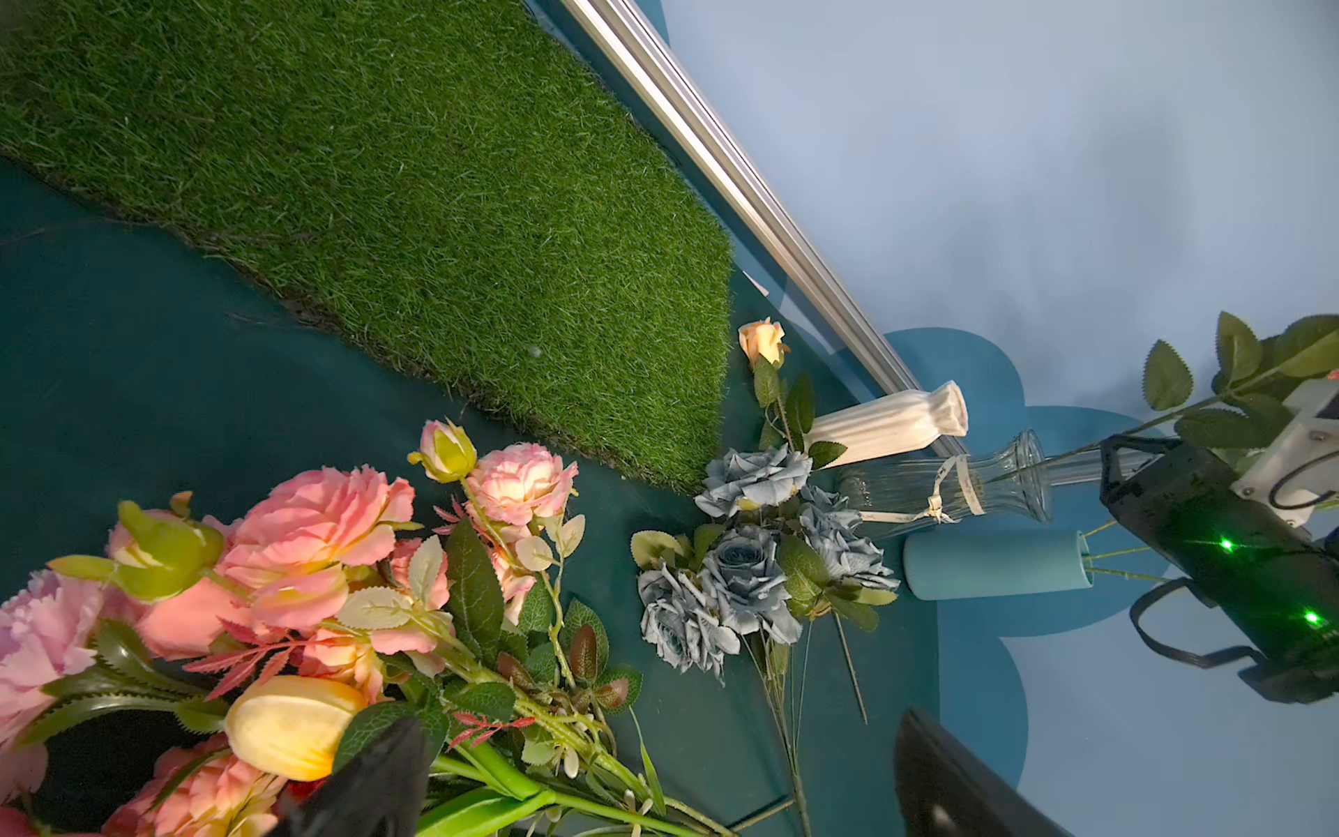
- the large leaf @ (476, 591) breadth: 0.024 m
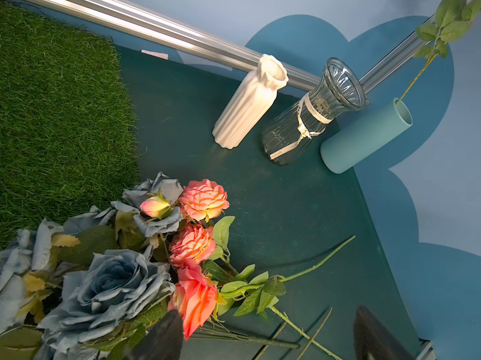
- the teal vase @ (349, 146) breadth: 0.080 m
